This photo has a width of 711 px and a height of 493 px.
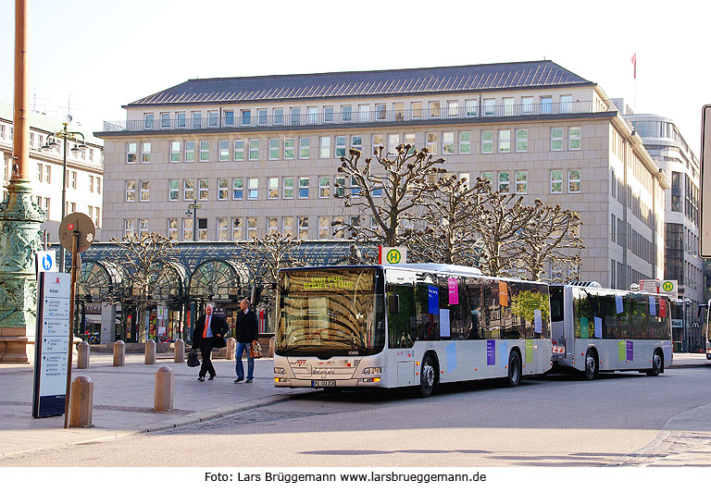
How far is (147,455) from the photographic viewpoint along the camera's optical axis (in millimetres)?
12016

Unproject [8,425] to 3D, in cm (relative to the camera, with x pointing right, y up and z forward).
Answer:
(-465, -240, 1508)

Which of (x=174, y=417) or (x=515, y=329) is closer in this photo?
(x=174, y=417)

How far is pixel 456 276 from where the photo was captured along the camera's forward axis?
24.0 m

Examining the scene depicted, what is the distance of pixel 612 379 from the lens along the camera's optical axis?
31859 millimetres

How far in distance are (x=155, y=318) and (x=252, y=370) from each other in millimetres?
55776

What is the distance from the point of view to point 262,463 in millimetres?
11047

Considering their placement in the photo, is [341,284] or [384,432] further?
[341,284]

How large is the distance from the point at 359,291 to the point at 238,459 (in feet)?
31.4

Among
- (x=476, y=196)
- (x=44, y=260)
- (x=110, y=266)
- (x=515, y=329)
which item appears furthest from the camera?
(x=110, y=266)

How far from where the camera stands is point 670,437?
14.3 metres

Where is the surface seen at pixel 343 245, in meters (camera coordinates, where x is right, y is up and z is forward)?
(-0.74, 0.06, 67.00)

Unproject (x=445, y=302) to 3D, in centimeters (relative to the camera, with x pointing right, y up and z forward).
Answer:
(187, -117, 2331)

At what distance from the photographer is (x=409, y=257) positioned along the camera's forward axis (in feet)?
145

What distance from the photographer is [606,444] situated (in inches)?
521

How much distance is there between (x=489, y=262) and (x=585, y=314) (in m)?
12.7

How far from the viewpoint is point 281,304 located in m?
21.5

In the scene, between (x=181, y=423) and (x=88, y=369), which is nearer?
(x=181, y=423)

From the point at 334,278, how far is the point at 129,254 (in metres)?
50.0

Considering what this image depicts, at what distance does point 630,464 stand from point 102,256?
61.0 metres

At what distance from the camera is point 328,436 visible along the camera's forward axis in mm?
14320

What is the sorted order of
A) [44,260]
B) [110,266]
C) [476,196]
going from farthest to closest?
[110,266] > [476,196] > [44,260]

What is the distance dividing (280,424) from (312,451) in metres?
4.22
